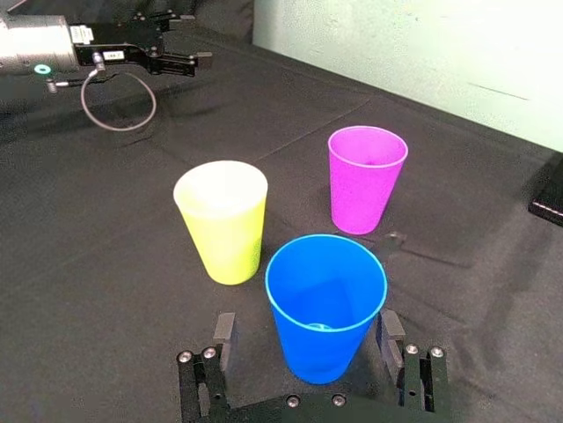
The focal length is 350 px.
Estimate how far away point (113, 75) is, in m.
0.461
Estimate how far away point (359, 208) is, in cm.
29.5
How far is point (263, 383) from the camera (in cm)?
22.1
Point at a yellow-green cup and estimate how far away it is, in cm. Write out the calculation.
Location: (220, 197)
Opposite edges: (211, 278), (223, 161)
Size in the image = √((223 - 211)² + (278 - 161)²) = 118 px
True size ≈ 9.4 cm
Depth = focal length · true size / size in the image = 350 · 9.4 / 118 = 27.9 cm
